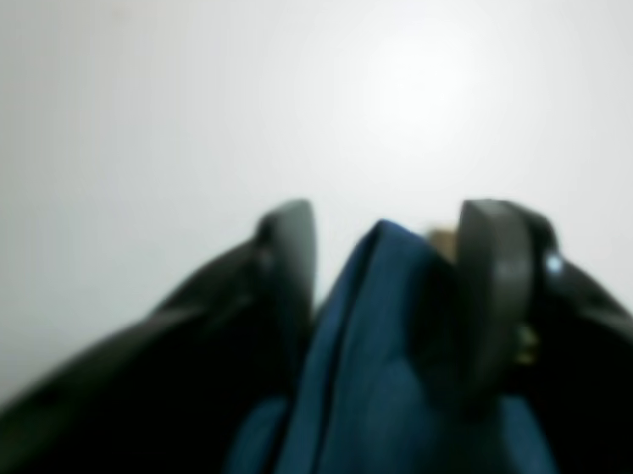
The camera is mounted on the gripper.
[request] If I drew a straight line from point column 171, row 96 to the bare white desk near column 95, row 117, how long would it be?
[reply] roughly 2 centimeters
[request] How far away from the viewer does point column 71, row 200 sit?
[reply] roughly 13 centimeters
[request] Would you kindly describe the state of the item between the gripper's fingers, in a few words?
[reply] Bunched up and creased
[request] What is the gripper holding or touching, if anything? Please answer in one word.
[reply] Fabric
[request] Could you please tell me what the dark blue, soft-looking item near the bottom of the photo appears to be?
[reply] It appears to be a piece of dark blue fabric, possibly a garment.
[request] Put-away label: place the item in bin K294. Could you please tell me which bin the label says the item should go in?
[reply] The label says the item should go in bin K294.
